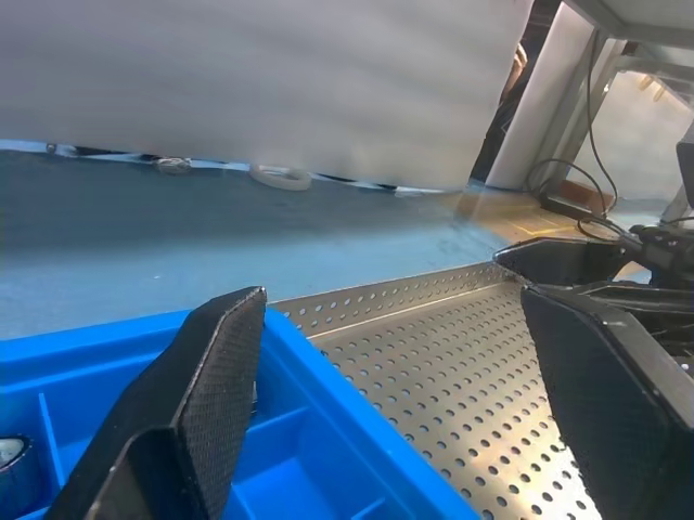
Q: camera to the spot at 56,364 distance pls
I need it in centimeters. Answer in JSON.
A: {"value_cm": 17.2}
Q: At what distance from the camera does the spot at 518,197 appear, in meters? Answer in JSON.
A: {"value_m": 1.052}
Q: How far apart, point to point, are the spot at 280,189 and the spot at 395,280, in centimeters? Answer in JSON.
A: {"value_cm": 29.3}
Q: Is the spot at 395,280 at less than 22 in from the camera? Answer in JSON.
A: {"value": true}
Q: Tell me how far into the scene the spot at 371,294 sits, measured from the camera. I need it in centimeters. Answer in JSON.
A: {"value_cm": 36.2}
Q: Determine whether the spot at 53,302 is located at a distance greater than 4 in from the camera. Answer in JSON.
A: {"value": true}
